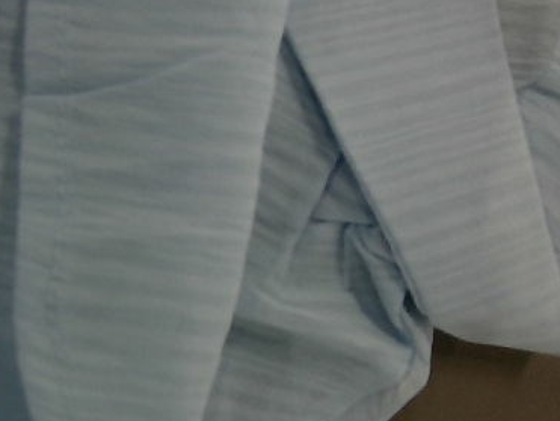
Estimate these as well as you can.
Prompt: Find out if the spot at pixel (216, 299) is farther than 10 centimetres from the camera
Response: yes

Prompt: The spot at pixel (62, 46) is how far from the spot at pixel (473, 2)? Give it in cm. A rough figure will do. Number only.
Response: 11

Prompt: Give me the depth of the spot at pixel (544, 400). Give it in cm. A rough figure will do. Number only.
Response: 19

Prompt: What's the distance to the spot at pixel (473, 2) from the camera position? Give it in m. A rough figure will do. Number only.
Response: 0.19

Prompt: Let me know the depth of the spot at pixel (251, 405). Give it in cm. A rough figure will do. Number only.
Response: 16

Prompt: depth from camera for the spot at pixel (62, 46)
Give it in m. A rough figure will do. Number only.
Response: 0.15

